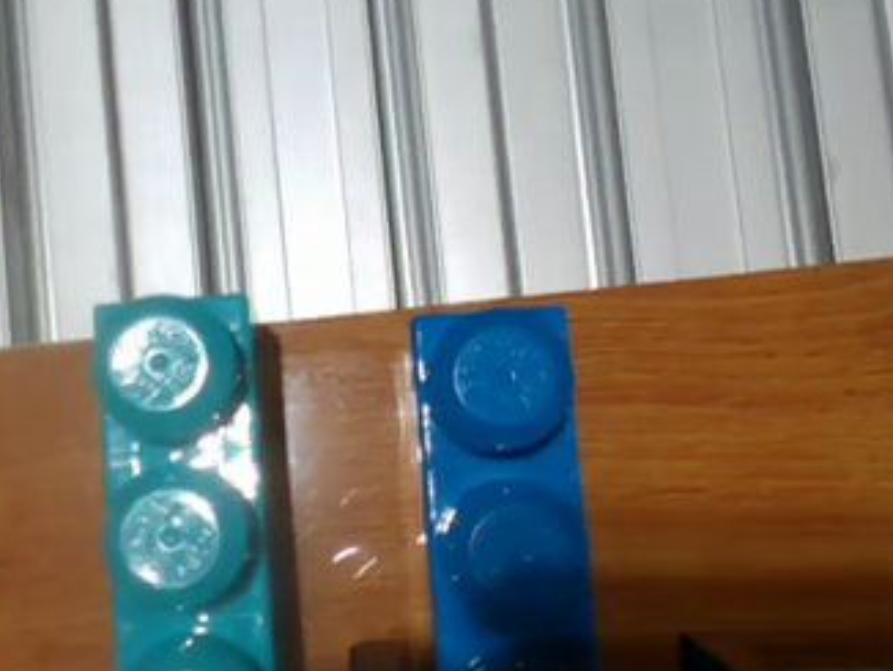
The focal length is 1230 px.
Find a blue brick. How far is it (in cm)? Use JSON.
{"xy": [510, 551], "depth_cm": 22.5}
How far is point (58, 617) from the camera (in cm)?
27.7
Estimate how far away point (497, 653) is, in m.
0.23
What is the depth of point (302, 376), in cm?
28.2
